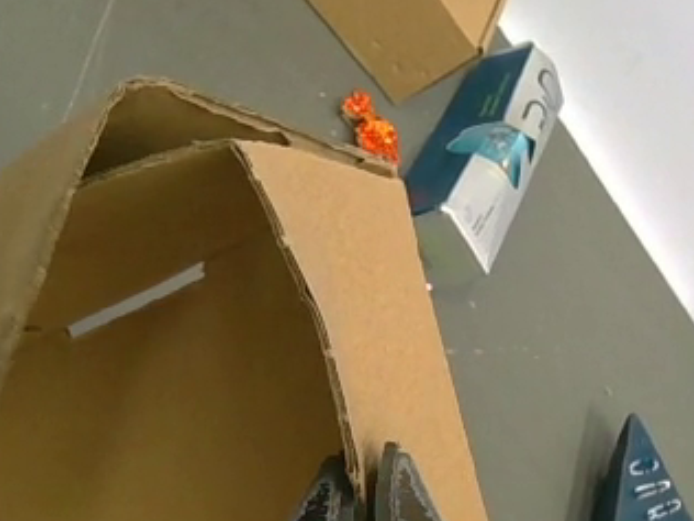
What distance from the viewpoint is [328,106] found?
465mm

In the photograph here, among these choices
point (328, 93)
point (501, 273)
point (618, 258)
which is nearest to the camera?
point (328, 93)

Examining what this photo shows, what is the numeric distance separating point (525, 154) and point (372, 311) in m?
0.379

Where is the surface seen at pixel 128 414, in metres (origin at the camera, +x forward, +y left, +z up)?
(0.219, 0.056, -0.039)

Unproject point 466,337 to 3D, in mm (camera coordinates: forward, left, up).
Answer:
(491, -69, -45)

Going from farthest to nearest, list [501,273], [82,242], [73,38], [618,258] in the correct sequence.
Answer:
[618,258], [501,273], [73,38], [82,242]

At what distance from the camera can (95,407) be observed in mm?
226

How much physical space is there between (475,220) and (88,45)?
20.6 cm

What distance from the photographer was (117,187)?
0.145m

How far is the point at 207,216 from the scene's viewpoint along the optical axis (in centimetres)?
17.0

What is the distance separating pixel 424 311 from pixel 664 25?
533 mm

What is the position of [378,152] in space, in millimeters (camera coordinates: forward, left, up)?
(470, -18, 57)

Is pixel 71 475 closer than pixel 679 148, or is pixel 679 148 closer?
pixel 71 475

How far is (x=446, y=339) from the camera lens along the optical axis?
47.6 centimetres

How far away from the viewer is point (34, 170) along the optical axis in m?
0.138

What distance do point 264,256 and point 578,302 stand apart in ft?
1.481

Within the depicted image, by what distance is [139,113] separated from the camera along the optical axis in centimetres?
13.9

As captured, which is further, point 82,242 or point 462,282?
point 462,282

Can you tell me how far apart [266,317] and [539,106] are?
0.384 m

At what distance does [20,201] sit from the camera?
0.446ft

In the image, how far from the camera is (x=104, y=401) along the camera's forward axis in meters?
0.224

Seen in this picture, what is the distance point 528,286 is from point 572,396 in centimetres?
7.9

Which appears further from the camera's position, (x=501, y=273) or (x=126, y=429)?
(x=501, y=273)
